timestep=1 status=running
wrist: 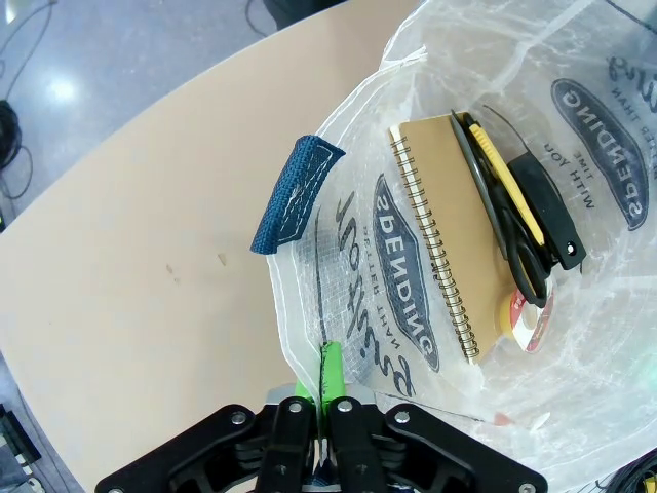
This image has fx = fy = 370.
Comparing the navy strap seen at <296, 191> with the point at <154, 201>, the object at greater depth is the point at <154, 201>.
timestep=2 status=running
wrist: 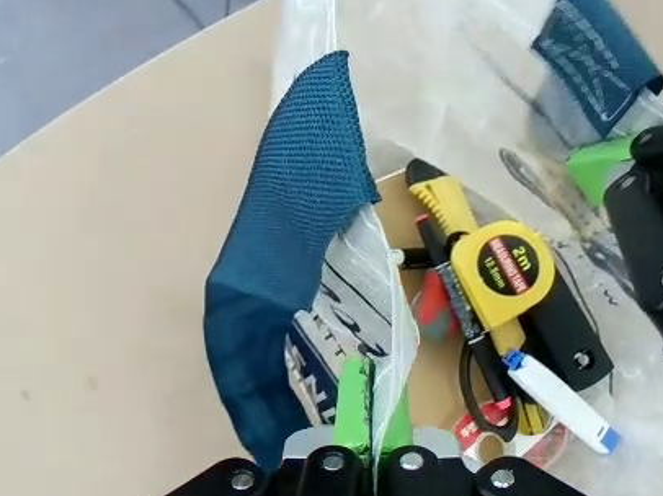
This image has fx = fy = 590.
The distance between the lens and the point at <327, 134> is 13.2 cm.
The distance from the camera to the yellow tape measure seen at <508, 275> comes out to 31.3 cm.
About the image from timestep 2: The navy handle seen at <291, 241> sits 15.5 cm from the camera.
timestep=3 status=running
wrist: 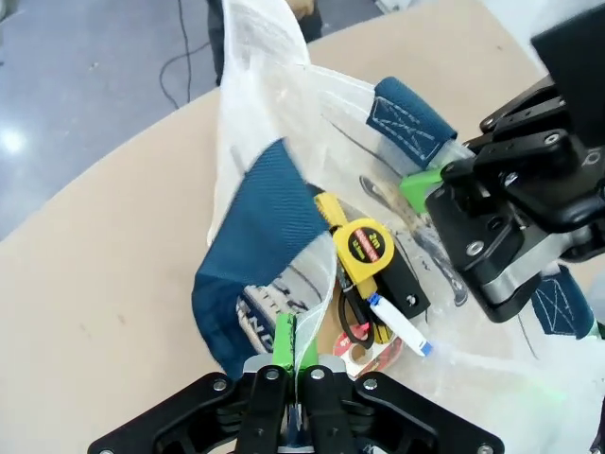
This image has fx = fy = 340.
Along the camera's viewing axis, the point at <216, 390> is 9.3 cm out.
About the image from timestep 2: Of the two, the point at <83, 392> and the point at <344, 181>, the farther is the point at <83, 392>.
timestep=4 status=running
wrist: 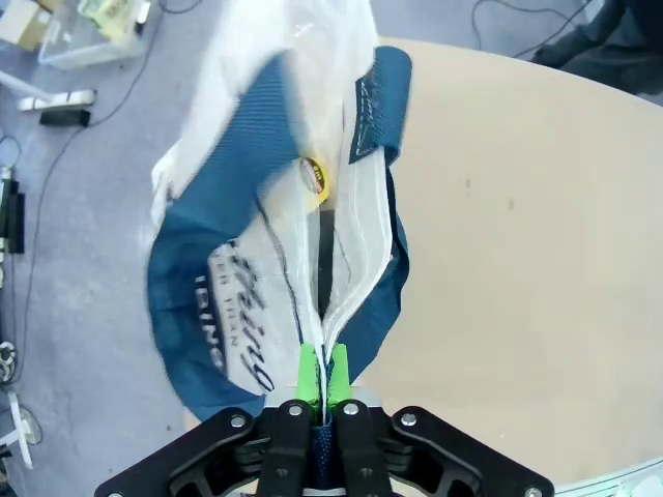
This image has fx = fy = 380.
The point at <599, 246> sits 42.2 cm from the camera.
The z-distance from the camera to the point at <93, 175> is 131.8 cm.
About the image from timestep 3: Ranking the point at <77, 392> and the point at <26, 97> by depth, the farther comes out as the point at <26, 97>.
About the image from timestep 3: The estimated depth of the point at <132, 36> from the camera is 138.7 cm.
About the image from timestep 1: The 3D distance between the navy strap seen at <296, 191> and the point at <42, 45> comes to 207.1 cm.
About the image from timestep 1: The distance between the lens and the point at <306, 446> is 8.4 cm.
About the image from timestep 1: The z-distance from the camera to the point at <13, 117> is 124.3 cm.
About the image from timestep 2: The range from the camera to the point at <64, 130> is 43.3 cm.
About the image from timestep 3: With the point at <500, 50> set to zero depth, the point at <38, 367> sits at -22.9 cm.
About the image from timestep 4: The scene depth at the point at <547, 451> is 41.9 cm.
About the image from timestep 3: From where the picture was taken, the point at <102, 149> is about 126.8 cm away.
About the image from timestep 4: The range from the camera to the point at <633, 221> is 42.1 cm.
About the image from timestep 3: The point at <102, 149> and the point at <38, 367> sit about 117.7 cm from each other.
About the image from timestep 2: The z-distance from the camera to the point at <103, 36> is 137.9 cm.
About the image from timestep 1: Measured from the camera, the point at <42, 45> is 127.4 cm away.
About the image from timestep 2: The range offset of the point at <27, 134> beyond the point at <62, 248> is 91.2 cm.
